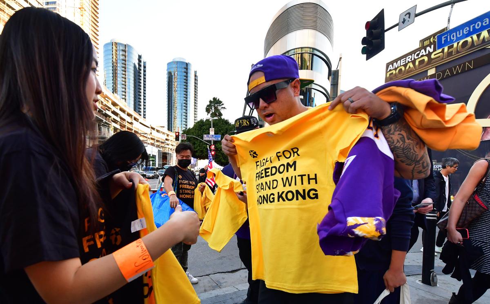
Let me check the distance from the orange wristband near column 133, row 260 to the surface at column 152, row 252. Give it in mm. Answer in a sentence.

My estimate is 38 mm.

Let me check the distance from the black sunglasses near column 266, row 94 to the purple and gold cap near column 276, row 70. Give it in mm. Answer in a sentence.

My estimate is 89 mm.

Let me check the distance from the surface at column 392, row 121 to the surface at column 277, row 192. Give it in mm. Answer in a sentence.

My estimate is 370 mm.

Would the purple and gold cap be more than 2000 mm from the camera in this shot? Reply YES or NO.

NO

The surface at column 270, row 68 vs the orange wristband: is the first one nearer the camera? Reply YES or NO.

NO

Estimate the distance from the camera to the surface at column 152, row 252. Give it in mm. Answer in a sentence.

I'd say 590 mm.

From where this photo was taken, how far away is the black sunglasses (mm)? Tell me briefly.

Maybe 1030 mm.

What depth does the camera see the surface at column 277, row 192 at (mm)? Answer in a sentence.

Its depth is about 890 mm.

